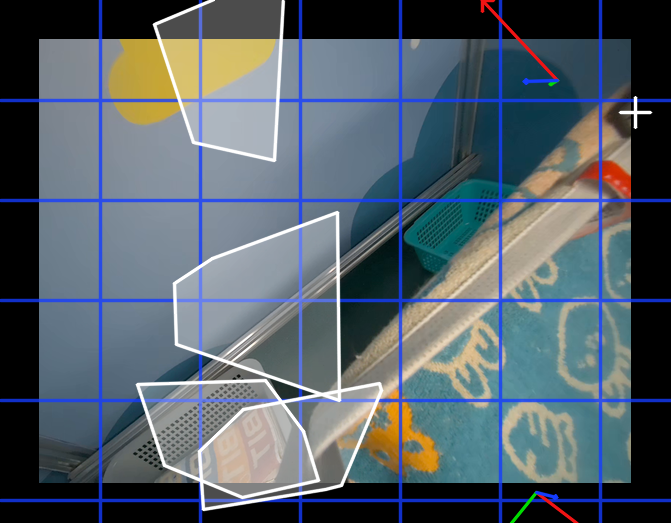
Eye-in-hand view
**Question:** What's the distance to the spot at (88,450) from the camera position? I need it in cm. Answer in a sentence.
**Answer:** The depth is 47.4 cm.

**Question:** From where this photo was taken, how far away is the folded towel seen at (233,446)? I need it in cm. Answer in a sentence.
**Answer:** That's 43.3 cm.

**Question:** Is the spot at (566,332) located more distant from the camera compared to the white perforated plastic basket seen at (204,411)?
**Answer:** nope

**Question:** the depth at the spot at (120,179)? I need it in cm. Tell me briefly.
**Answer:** 33.1 cm, roughly.

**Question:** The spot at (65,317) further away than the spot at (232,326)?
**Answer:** nope

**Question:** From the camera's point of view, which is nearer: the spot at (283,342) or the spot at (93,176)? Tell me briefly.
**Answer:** The spot at (93,176), it seems.

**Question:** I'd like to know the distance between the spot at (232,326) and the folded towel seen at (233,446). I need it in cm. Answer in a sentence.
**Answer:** It comes to 23.4 cm.

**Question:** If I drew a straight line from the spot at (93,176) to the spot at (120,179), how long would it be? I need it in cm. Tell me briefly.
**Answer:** Approximately 3.0 cm.

